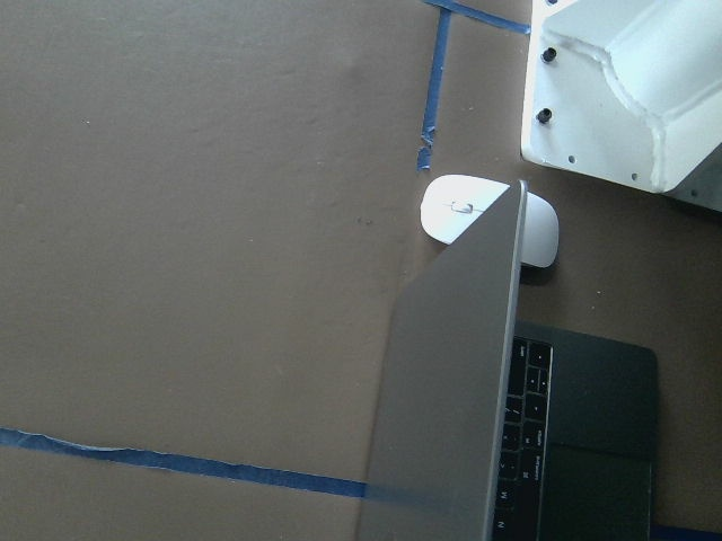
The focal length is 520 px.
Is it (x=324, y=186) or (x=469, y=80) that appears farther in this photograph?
(x=469, y=80)

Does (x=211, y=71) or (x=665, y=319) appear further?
(x=665, y=319)

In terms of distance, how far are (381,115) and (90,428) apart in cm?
29.8

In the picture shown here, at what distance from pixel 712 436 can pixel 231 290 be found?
0.387m

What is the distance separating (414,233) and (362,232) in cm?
4.0

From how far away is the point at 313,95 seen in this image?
402mm

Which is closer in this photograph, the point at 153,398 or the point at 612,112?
the point at 153,398

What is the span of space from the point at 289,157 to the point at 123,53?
0.453ft

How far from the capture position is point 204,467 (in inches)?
12.86

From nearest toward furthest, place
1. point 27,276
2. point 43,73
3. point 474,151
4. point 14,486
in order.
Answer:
point 14,486, point 27,276, point 43,73, point 474,151

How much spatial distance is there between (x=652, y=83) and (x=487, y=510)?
39.8cm

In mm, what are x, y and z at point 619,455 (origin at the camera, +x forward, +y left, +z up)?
(370, -183, -129)

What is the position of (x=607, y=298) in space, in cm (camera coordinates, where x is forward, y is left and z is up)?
(41.9, -19.7, -2.0)

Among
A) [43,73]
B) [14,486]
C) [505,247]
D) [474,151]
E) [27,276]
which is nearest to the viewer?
[505,247]

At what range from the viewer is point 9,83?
13.84 inches

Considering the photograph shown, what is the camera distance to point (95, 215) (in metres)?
0.346

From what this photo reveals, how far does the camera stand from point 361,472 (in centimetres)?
34.7

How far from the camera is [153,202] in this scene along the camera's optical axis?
0.356 m

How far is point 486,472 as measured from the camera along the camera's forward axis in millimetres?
190

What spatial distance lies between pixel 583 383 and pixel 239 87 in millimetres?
332

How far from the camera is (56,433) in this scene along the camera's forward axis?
0.313 metres

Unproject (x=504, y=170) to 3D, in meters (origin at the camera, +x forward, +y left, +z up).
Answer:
(0.425, -0.116, 0.083)

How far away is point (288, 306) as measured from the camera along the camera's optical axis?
36.1 cm
